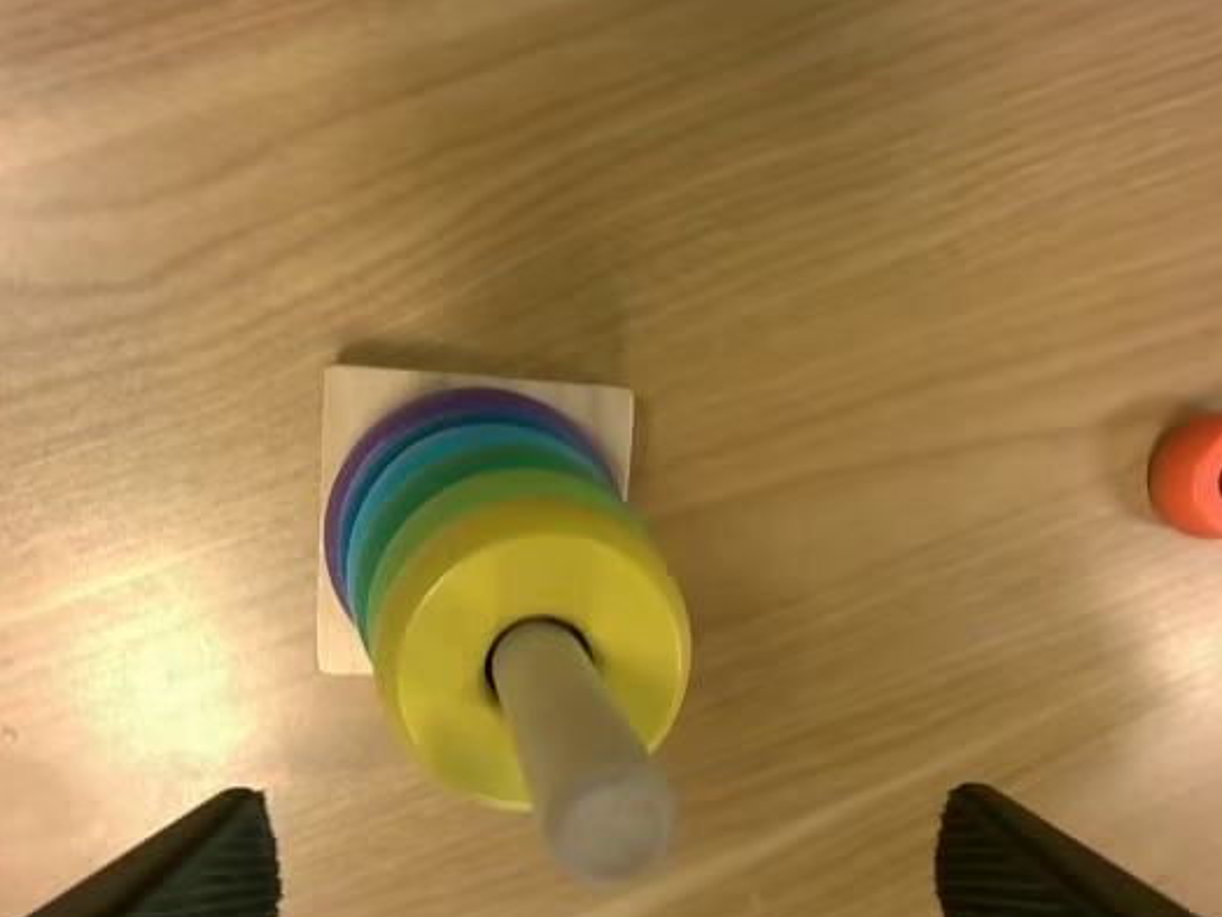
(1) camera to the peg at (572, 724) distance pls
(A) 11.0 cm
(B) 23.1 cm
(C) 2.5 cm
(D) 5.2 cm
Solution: (A)
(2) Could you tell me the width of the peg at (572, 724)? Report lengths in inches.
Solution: 0.5 in
